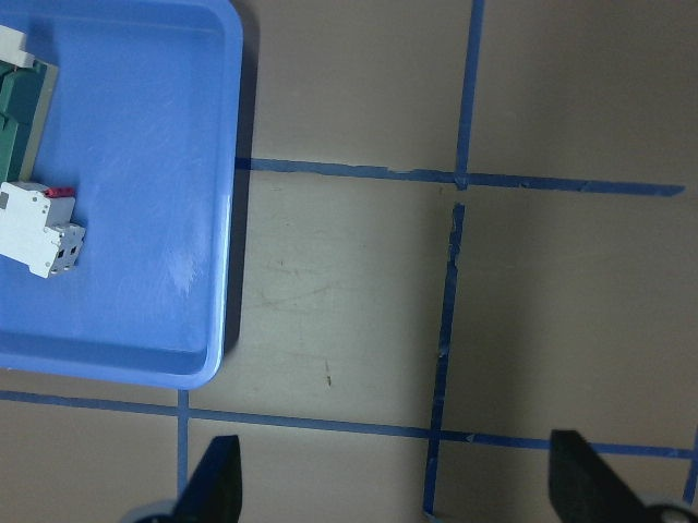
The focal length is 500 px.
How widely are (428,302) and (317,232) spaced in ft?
0.38

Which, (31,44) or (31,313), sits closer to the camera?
(31,44)

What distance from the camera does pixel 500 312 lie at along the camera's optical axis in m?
0.45

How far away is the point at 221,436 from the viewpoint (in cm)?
49.6

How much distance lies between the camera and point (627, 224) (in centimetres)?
42.6

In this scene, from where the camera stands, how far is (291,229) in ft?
1.45

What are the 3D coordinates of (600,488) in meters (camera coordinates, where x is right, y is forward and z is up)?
(0.056, 0.114, -0.052)

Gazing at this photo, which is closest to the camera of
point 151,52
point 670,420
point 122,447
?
point 151,52

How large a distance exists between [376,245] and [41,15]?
342 millimetres

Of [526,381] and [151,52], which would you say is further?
[526,381]

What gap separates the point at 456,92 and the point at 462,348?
22.1 cm

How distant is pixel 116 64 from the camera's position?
42.4 centimetres

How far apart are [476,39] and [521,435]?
35.0 cm

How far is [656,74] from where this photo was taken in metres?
0.40

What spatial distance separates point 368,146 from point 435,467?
0.997ft

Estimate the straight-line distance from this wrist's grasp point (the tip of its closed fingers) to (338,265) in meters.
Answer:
0.29

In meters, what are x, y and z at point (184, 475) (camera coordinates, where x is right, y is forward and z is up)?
(-0.165, 0.493, -0.211)

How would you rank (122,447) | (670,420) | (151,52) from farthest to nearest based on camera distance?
(122,447) > (670,420) > (151,52)

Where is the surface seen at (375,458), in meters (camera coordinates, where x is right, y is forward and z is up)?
(0.021, 0.478, -0.187)

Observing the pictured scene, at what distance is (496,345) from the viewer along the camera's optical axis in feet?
1.48

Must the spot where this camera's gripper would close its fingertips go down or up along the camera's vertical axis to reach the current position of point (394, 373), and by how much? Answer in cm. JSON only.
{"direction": "down", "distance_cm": 4.5}

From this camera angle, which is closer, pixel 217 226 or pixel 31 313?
pixel 217 226

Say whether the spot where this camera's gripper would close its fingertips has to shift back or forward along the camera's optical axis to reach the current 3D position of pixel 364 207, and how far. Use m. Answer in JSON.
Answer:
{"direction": "forward", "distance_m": 0.276}

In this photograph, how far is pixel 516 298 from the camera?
1.453 ft

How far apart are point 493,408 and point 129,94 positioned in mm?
424

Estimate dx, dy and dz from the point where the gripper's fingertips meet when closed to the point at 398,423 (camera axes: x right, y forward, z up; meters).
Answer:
(0.030, 0.310, -0.093)

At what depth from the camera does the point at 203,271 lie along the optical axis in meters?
0.45
